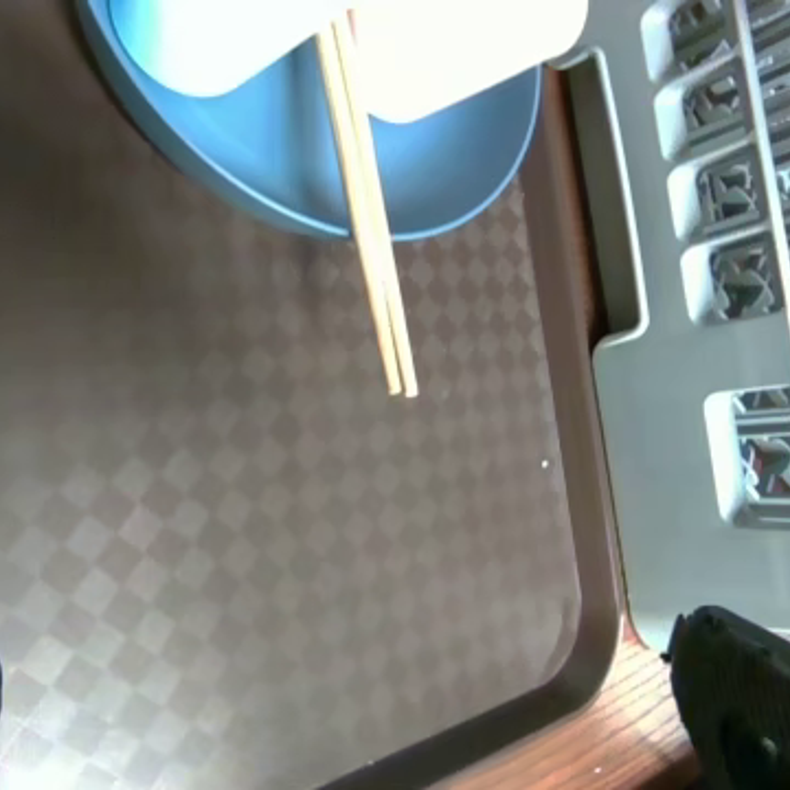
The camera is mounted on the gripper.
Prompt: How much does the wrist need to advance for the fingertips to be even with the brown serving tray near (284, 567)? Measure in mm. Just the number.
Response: 146

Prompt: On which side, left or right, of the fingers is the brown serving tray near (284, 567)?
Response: left

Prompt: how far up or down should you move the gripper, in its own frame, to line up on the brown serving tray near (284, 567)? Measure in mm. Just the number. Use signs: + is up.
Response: -107

